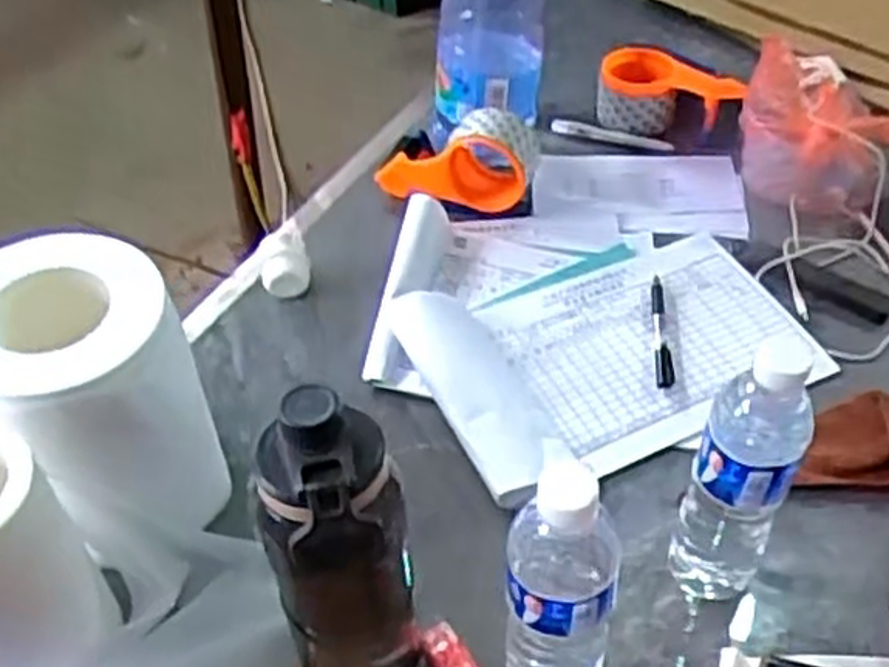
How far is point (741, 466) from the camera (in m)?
0.640
